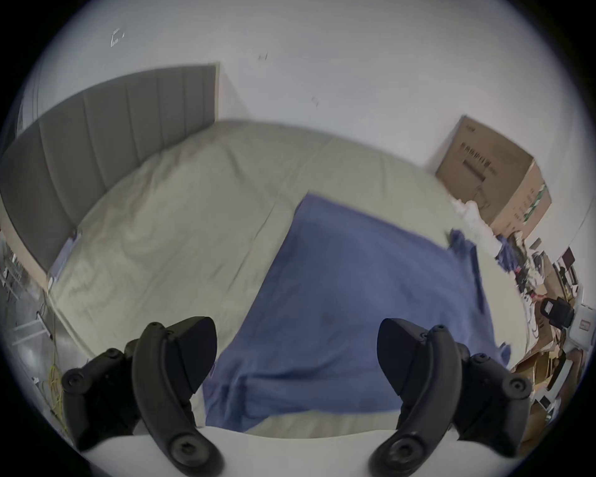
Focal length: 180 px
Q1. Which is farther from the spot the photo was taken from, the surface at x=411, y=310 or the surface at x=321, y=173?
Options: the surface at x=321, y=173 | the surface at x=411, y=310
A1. the surface at x=321, y=173

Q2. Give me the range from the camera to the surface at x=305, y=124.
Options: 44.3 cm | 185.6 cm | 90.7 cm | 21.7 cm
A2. 90.7 cm

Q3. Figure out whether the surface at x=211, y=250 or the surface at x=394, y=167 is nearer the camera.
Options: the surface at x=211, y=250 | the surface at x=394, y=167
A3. the surface at x=211, y=250

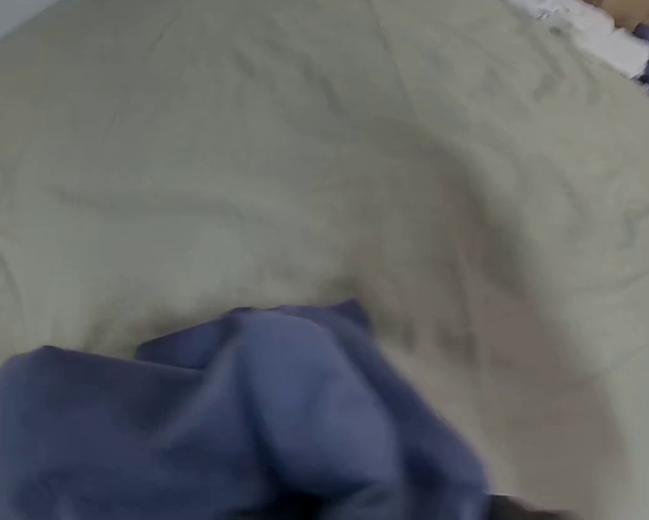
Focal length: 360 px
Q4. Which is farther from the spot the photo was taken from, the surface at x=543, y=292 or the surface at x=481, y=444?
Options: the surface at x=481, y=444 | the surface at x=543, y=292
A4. the surface at x=543, y=292

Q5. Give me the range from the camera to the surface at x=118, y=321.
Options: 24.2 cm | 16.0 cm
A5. 16.0 cm

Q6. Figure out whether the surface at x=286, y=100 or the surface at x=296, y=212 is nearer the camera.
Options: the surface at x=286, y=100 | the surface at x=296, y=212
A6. the surface at x=296, y=212

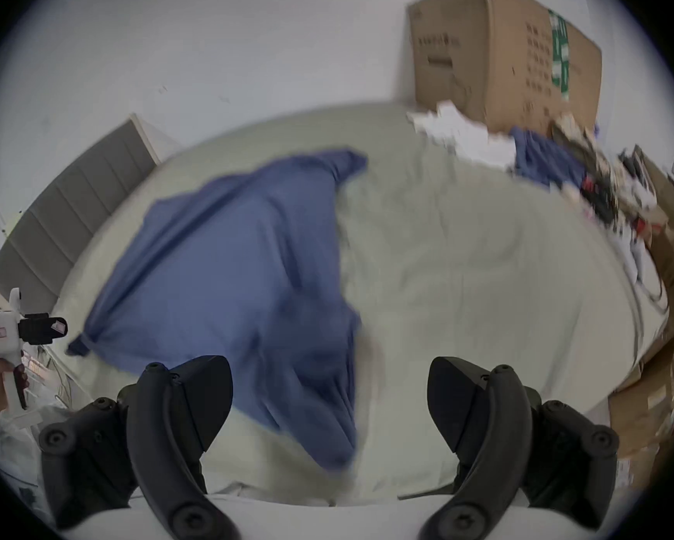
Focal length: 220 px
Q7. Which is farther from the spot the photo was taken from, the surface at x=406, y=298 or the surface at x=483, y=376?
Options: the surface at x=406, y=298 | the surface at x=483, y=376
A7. the surface at x=406, y=298

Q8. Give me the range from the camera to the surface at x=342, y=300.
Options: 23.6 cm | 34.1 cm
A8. 23.6 cm

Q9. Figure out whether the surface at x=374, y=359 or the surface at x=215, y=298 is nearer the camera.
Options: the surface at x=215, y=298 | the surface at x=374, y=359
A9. the surface at x=374, y=359

